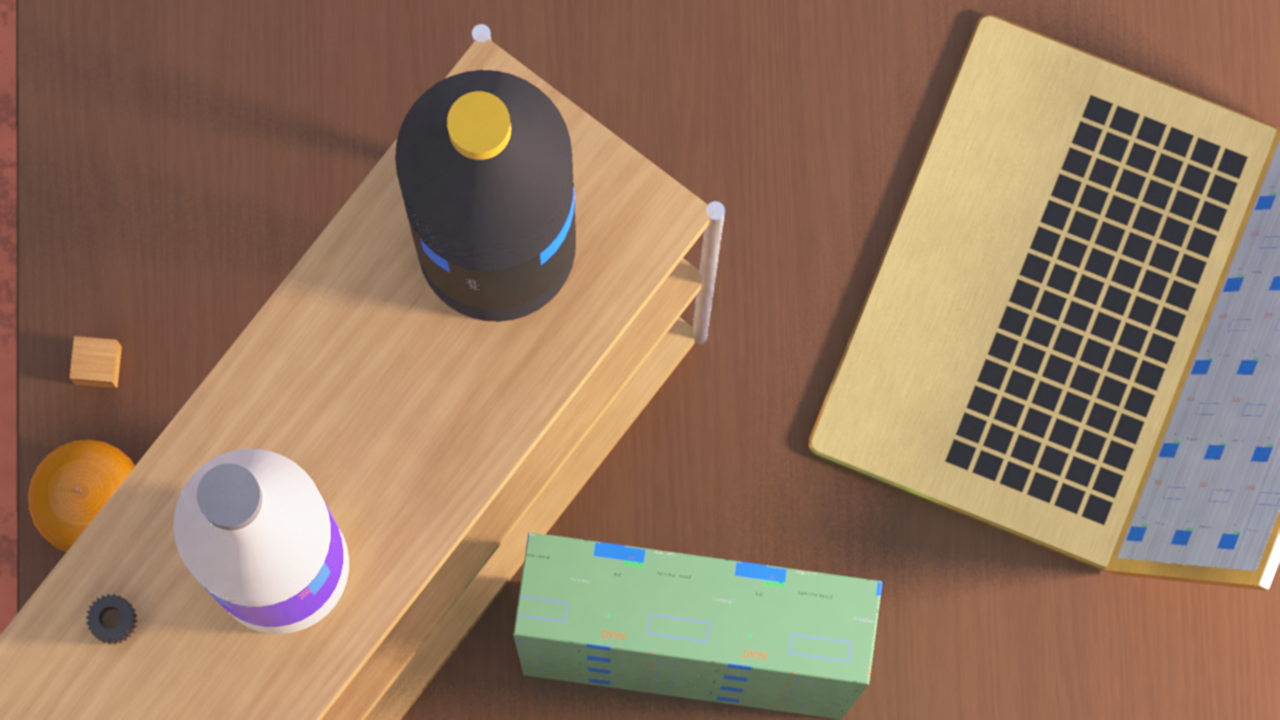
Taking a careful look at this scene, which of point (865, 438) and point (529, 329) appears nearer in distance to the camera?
point (529, 329)

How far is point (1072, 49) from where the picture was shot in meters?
2.72

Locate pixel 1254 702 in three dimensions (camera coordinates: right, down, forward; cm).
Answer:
(39.7, 22.1, 266.8)

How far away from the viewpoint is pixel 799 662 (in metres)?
2.39

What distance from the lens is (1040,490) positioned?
2.68 meters

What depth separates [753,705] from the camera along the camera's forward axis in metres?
2.65

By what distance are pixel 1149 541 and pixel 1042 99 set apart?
30.6cm

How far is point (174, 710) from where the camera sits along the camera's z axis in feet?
7.34

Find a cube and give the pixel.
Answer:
[95,362]

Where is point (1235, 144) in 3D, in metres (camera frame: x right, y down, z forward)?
(0.392, -0.142, 2.714)

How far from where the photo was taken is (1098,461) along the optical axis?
2680 mm

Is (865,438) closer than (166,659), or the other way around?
(166,659)

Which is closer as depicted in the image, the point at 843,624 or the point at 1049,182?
the point at 843,624

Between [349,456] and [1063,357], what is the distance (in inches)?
24.23

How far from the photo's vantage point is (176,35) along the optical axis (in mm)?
2733

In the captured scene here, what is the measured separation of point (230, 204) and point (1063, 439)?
567mm

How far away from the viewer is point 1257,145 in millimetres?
2714

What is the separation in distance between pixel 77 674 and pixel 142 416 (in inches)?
18.64
